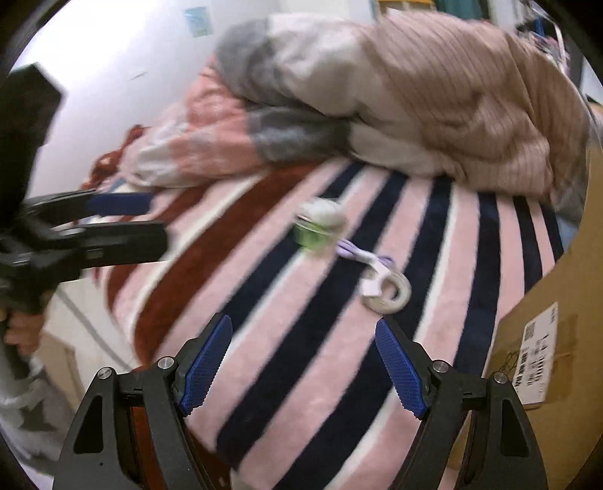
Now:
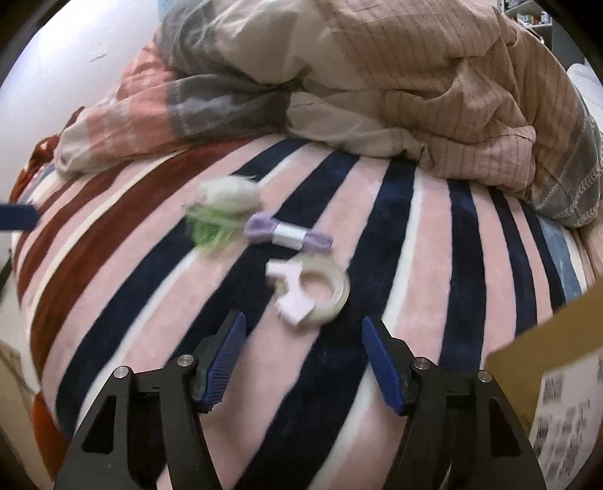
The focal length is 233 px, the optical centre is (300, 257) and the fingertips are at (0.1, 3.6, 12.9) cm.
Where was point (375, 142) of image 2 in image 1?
[421, 165]
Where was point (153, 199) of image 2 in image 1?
[256, 214]
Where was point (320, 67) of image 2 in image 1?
[374, 105]
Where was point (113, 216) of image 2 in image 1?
[223, 227]
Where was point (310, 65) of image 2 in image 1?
[366, 104]
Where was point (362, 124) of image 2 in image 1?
[410, 150]
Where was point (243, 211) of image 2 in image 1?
[336, 225]
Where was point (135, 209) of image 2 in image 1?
[243, 221]
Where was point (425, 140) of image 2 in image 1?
[459, 160]
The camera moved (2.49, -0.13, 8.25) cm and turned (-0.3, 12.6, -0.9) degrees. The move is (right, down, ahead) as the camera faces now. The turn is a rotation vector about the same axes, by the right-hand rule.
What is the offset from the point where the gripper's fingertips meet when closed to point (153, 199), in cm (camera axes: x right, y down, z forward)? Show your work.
Match in image 1: (256, 214)
Lens distortion: too large to triangulate
Depth by eye ≈ 18.7 cm
Right of the camera ≈ -14.2 cm
Down from the camera ≈ -5.6 cm
Offset = (right, down, depth) - fingertips = (-14.2, -5.6, 18.7) - (0.1, 3.6, 12.9) = (-14.3, -9.2, 5.8) cm
Between the fingers? no
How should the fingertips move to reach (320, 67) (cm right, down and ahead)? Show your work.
Match in image 1: (374, 105)
Lens distortion: too large to triangulate
Depth by eye ≈ 18.1 cm
Right of the camera ≈ 2.1 cm
Down from the camera ≈ -19.8 cm
Offset = (right, down, depth) - fingertips = (2.1, -19.8, 18.1) - (0.1, 3.6, 12.9) = (2.0, -23.4, 5.2) cm
Between the fingers? no
